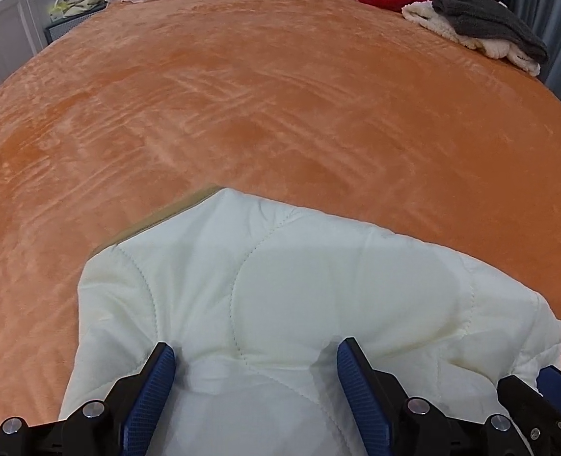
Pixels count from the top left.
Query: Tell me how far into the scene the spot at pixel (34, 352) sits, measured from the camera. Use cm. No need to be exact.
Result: 13 cm, roughly.
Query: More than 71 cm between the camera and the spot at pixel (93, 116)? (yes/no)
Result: No
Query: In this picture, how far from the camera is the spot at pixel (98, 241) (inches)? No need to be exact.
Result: That's 7 in.
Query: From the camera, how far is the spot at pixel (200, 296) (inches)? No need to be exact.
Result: Depth: 5 in.
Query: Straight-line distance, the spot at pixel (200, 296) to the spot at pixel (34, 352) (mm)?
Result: ~132 mm
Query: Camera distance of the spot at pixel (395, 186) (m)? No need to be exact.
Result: It's 0.24 m away.
